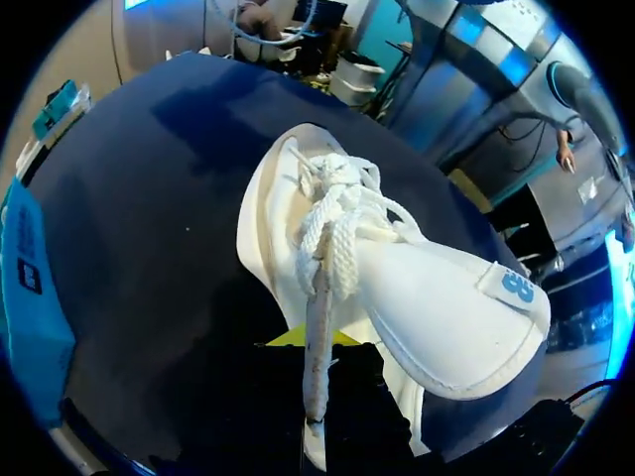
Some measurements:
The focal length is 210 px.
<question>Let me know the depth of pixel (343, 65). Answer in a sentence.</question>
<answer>The camera's distance to pixel (343, 65) comes out to 138.3 cm.</answer>
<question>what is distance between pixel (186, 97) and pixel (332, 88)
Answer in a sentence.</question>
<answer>As the crow flies, pixel (186, 97) to pixel (332, 88) is 190.2 cm.</answer>
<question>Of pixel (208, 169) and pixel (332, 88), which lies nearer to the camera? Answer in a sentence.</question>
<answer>In the comparison between pixel (208, 169) and pixel (332, 88), the closer to the camera is pixel (208, 169).</answer>
